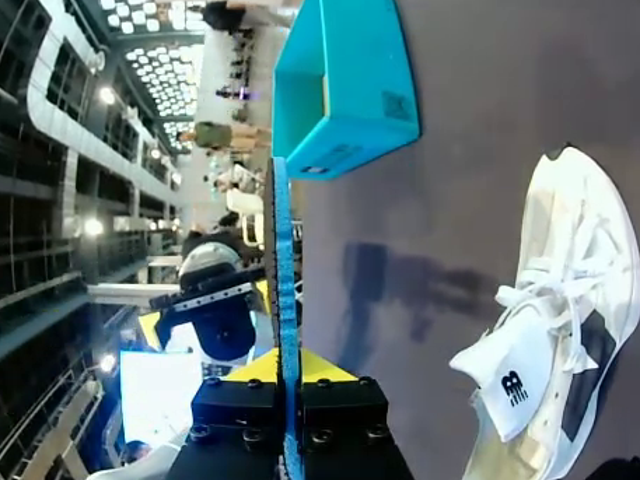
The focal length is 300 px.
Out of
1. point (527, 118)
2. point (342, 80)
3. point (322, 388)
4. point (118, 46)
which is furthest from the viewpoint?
point (118, 46)

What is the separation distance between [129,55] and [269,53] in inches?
150.60

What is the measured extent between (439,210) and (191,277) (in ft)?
1.028

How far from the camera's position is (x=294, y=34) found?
0.515 meters

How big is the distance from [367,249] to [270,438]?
19.36 inches

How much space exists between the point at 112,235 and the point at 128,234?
514 mm

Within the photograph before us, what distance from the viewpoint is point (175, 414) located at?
5.403 feet

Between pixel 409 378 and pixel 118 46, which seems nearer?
pixel 409 378

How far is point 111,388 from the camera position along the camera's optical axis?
471.3cm

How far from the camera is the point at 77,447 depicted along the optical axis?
3.048 metres

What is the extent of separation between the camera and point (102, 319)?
17.588 feet

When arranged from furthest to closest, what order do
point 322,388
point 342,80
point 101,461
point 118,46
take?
point 118,46
point 101,461
point 342,80
point 322,388

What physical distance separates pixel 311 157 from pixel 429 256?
10.40 inches

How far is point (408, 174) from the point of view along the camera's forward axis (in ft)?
1.379

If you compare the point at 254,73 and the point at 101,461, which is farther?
the point at 254,73

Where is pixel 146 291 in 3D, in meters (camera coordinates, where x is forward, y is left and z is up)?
(5.301, 3.587, -1.088)

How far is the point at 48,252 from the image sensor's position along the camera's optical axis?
12.042ft

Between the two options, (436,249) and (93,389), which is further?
(93,389)

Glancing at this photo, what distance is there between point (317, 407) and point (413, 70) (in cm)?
45.1

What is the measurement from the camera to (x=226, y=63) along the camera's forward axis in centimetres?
592.3

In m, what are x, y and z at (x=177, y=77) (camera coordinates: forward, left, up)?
(6.065, 3.548, 4.204)

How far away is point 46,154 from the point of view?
3348 millimetres

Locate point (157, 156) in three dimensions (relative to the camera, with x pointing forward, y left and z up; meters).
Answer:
(6.907, 4.366, 2.318)
